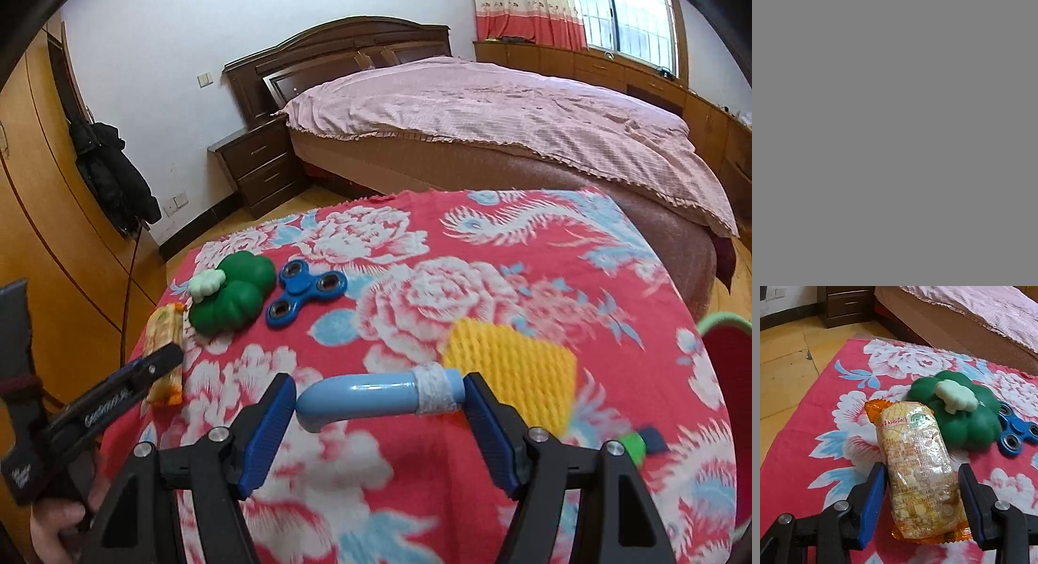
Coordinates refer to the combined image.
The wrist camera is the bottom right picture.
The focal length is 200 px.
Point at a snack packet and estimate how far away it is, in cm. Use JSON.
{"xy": [919, 468], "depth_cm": 11.2}
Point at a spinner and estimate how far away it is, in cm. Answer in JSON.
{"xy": [1017, 432], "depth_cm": 19.9}
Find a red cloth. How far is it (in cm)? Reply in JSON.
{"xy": [803, 462], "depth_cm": 13.5}
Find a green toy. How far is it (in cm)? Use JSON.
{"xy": [960, 422], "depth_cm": 16.3}
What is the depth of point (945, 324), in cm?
96.3
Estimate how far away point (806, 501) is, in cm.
11.6
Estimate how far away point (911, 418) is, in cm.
12.9
